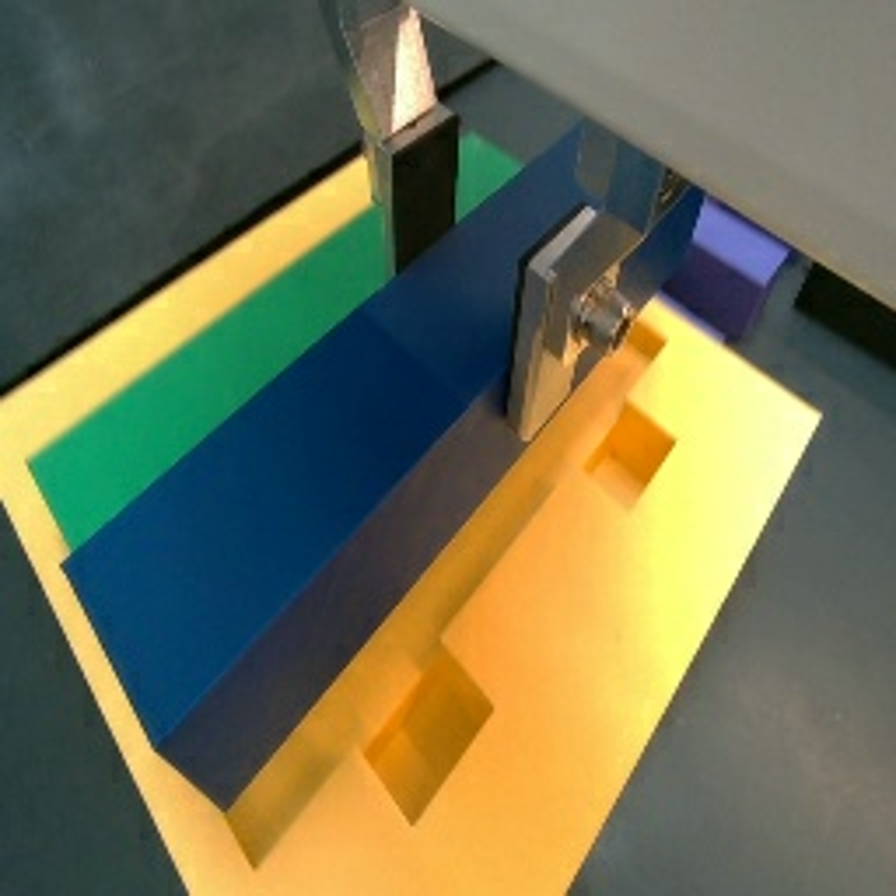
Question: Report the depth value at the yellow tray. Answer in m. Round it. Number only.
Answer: 0.15

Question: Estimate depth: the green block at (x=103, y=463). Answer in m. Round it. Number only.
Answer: 0.16

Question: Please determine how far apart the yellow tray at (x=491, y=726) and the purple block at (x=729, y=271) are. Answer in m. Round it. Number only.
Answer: 0.24

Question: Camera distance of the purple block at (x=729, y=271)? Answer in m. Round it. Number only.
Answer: 0.29

